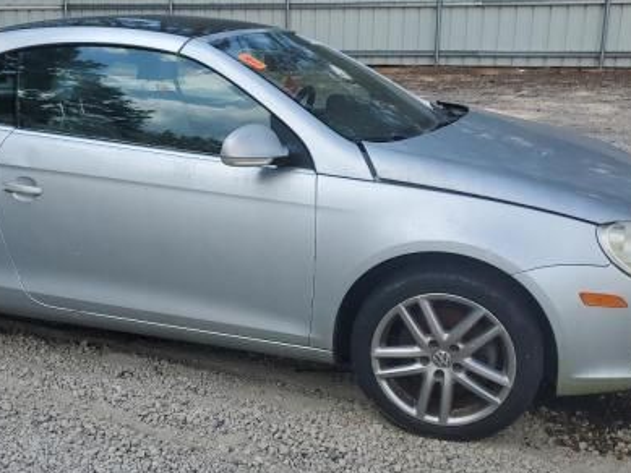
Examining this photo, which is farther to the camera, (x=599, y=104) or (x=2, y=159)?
(x=599, y=104)

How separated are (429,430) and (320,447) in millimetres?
427

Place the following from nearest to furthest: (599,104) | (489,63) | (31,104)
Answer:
(31,104) → (599,104) → (489,63)

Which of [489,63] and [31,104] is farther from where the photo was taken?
[489,63]

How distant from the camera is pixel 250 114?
10.9 ft

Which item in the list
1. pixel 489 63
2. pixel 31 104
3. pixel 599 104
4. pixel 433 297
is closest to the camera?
pixel 433 297

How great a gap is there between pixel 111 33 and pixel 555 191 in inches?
79.3

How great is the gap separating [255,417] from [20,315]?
130 cm

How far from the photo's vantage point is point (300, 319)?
10.8 feet

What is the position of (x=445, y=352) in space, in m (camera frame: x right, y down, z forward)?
(0.48, 0.43, 3.13)

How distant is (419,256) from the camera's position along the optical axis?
3.12m

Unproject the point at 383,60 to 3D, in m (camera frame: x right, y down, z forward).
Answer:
(1.45, -3.79, 17.90)

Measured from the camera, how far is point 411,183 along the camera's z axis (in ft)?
10.2

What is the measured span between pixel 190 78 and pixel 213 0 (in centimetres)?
1574

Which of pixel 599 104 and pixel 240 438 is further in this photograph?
pixel 599 104

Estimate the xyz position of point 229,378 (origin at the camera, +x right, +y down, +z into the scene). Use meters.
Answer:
(-0.39, 0.65, 3.75)

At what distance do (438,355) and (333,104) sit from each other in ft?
3.90

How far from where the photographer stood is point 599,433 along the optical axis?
3368 mm

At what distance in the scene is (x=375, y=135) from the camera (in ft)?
11.5

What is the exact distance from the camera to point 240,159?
3108 millimetres

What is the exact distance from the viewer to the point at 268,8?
18068 mm

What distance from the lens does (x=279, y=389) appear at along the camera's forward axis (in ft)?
12.0

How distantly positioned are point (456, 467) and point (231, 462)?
0.83m
